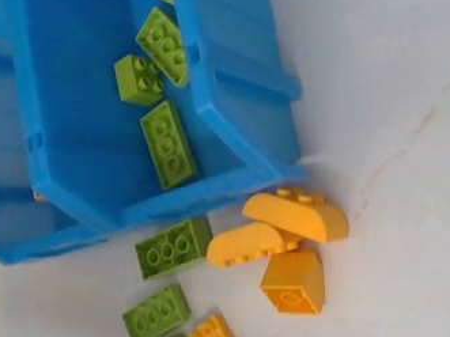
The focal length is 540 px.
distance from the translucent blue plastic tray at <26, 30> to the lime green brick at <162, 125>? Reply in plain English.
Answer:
The lime green brick at <162, 125> lies at a distance from the translucent blue plastic tray at <26, 30> of about 12.0cm.
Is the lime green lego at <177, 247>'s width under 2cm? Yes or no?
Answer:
no
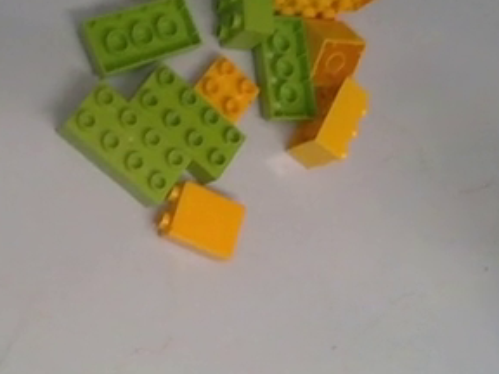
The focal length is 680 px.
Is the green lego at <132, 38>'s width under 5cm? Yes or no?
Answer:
yes
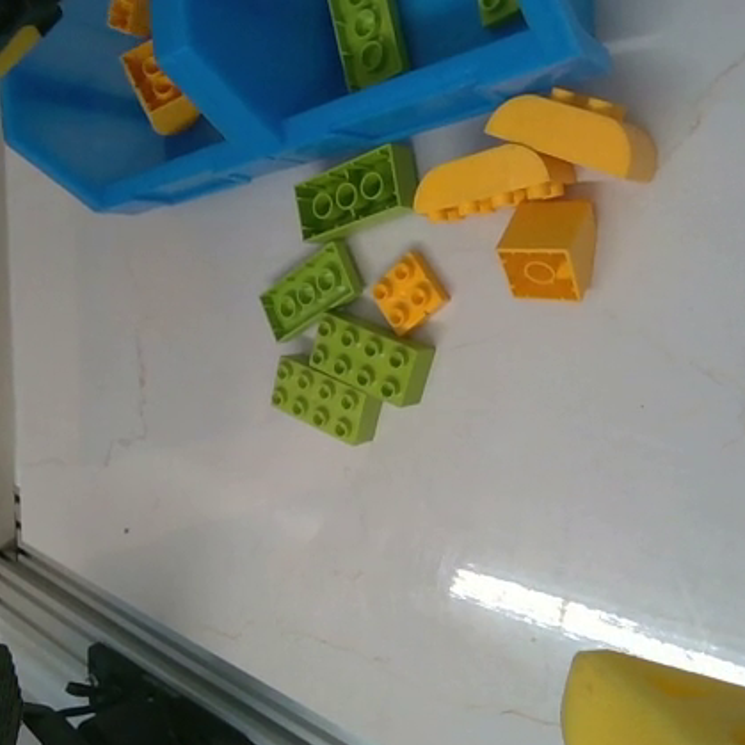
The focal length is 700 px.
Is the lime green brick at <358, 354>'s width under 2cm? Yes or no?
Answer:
no
